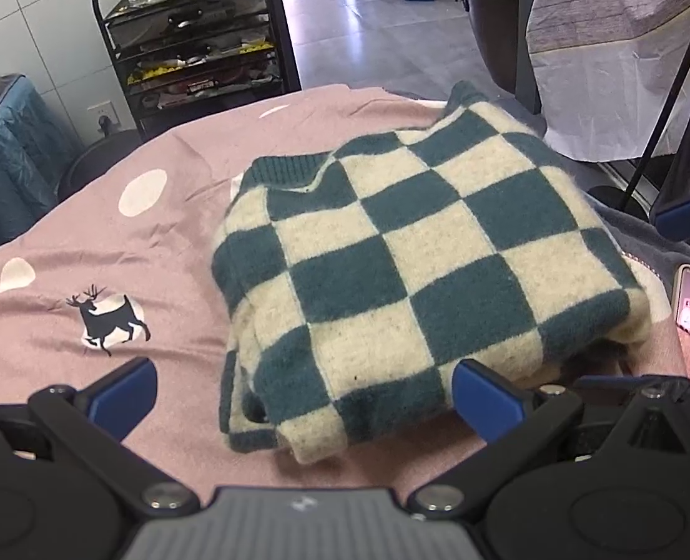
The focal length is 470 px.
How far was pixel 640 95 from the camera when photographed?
1.134 metres

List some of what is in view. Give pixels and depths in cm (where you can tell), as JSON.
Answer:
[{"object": "black wire cart", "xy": [198, 49]}, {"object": "pink bed sheet", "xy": [60, 236], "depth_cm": 46.9}, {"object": "single folded sweater", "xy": [416, 280], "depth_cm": 23.0}]

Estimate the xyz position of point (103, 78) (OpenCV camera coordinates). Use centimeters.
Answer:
(-73.3, -61.4, 118.6)

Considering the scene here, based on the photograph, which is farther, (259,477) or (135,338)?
(135,338)

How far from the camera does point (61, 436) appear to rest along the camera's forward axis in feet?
0.231

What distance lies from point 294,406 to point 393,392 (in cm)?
4.3

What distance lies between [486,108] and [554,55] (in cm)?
132.4

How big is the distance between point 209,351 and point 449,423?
18.7 centimetres

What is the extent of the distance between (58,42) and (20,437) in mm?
1444

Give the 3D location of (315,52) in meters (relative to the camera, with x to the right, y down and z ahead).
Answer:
(-0.161, -1.371, 2.557)

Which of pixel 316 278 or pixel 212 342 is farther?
pixel 212 342

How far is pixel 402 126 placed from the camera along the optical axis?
0.412 m

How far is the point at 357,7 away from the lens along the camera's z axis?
3.081 m

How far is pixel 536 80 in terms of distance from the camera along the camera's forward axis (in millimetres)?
1403

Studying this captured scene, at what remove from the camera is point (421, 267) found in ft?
0.768

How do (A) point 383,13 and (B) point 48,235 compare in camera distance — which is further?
(A) point 383,13

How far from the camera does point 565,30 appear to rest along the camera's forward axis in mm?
1234

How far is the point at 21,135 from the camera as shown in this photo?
34.53 inches
